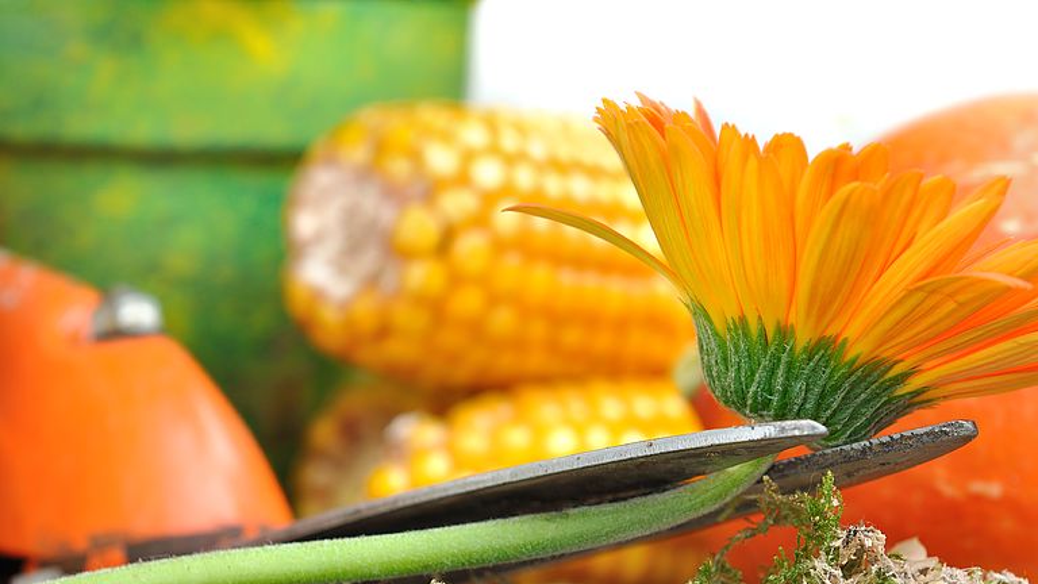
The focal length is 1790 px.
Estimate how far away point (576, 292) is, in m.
0.373
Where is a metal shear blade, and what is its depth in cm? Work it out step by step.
Pixel: (635, 475)
Edge pixels: (257, 540), (976, 431)
Apparent size = sqrt((976 - 257)**2 + (540 - 431)**2) = 727 px
Real size ~ 8.3 cm
Depth = focal length * real size / apparent size = 1790 * 8.3 / 727 = 20.4 cm
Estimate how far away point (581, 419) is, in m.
0.365
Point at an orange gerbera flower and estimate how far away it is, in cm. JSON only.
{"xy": [853, 275], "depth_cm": 18.9}
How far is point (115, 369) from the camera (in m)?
0.316
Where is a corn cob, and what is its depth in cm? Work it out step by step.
Pixel: (472, 257)
Edge pixels: (289, 204), (683, 310)
Apparent size = sqrt((683 - 289)**2 + (310 - 204)**2) = 408 px
Real size ~ 8.5 cm
Depth = focal length * real size / apparent size = 1790 * 8.5 / 408 = 37.3 cm
